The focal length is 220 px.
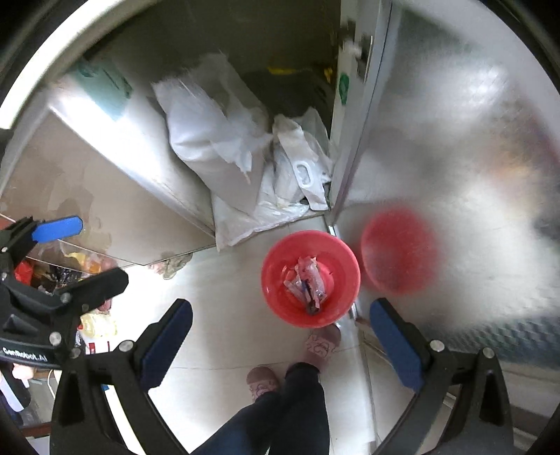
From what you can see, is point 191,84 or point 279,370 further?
point 279,370

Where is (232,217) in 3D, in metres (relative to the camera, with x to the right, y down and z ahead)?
(-0.135, -0.059, 0.592)

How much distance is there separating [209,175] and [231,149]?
0.332ft

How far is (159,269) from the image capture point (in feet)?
2.448

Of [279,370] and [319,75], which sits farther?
[279,370]

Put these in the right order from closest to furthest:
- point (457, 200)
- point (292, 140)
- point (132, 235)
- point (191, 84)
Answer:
point (457, 200) < point (191, 84) < point (292, 140) < point (132, 235)

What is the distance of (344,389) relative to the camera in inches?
22.22

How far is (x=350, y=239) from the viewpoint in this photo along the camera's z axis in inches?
19.59

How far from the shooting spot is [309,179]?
0.498 meters

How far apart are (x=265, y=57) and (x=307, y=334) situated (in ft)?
2.427

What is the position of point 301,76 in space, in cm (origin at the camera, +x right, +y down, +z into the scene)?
(4.0, -32.1, 33.0)

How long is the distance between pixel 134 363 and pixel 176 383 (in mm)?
840

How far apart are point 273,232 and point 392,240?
504 mm

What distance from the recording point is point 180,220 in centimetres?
47.1

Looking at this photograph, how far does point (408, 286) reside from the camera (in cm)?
24.3

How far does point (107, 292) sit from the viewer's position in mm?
87

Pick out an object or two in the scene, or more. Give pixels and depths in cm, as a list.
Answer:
- wrappers (308, 284): 61.7 cm
- metal cabinet (116, 196): 30.2 cm

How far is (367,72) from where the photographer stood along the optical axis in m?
0.161
